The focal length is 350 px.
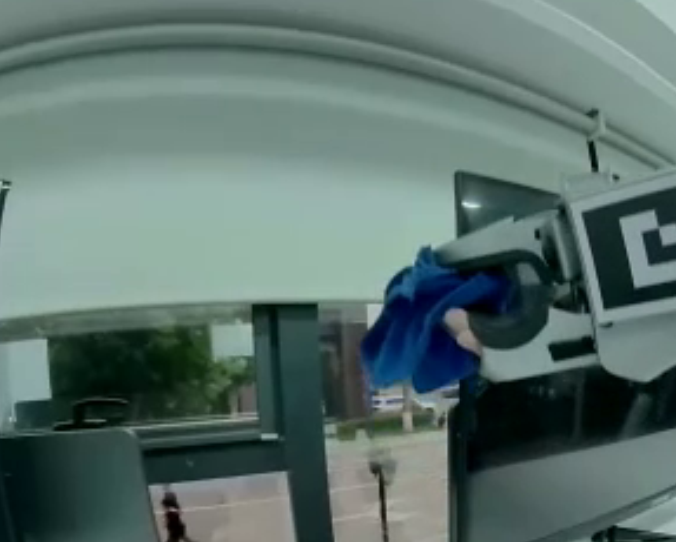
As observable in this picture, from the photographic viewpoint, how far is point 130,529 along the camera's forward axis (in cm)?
29.0

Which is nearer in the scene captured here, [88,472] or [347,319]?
[88,472]

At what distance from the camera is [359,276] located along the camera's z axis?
28.71 inches

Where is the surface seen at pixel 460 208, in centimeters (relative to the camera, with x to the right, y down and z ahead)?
(10.1, -5.6, 29.9)

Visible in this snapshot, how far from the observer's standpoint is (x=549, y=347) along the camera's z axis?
142 millimetres

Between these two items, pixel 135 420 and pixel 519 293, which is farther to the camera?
pixel 135 420

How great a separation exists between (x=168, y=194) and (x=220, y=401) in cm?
42.0

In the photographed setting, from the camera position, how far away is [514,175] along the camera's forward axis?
881mm

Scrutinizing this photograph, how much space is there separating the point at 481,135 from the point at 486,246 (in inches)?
31.44

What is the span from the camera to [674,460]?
0.966 ft

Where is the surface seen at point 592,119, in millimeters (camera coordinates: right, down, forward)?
(752, -530, 959)

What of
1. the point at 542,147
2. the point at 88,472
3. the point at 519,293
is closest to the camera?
the point at 519,293

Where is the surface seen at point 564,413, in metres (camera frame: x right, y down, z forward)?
(0.217, 0.129, 0.278)

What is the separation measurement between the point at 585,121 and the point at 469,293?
1.128m

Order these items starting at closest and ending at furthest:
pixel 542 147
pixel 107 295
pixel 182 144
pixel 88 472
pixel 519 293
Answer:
pixel 519 293
pixel 88 472
pixel 107 295
pixel 182 144
pixel 542 147

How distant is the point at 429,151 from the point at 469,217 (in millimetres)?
602

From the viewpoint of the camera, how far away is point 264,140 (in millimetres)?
770

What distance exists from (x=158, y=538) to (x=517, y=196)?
49.4 centimetres

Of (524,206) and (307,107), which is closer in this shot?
(524,206)

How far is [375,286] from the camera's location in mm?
729

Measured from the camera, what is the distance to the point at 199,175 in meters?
0.727

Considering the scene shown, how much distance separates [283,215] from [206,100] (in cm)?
31.4

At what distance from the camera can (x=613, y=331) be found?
0.360ft
